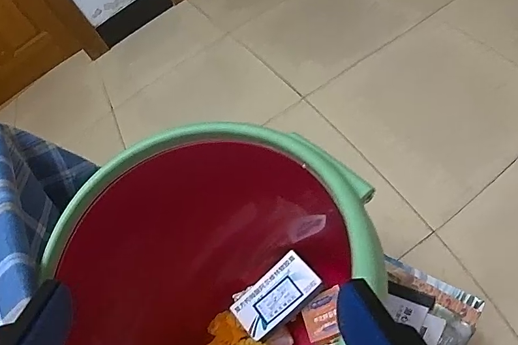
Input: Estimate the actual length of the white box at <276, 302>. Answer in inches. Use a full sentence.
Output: The longest measurement of the white box at <276, 302> is around 3.5 in.
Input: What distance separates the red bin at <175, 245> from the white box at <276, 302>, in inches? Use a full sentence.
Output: The actual distance between the red bin at <175, 245> and the white box at <276, 302> is close to 4.5 in.
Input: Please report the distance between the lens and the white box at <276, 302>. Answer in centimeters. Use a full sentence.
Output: The white box at <276, 302> lies at roughly 37.5 cm from the camera.
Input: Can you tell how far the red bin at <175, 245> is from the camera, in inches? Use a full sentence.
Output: Seen from the camera, the red bin at <175, 245> lies at a depth of 14.5 in.
